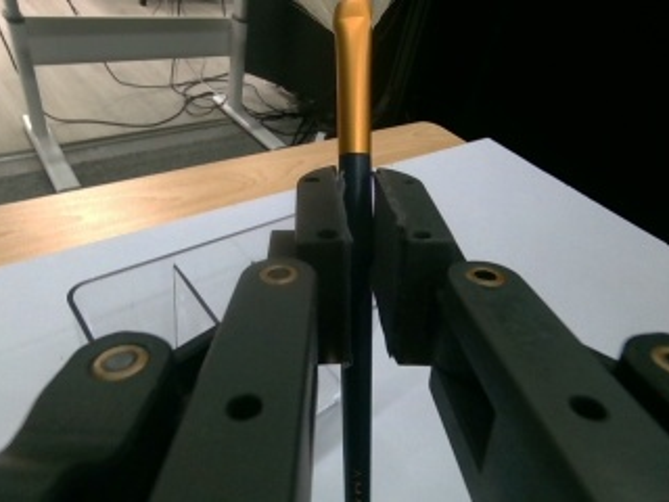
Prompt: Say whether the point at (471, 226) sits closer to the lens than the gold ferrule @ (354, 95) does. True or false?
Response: false

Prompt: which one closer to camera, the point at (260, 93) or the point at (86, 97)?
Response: the point at (86, 97)

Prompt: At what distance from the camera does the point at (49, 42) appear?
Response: around 1.37 m

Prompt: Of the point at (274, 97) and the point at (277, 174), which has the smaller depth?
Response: the point at (277, 174)

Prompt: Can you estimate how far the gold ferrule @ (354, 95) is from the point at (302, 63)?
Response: around 1.88 m

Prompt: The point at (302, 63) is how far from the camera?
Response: around 1.84 m

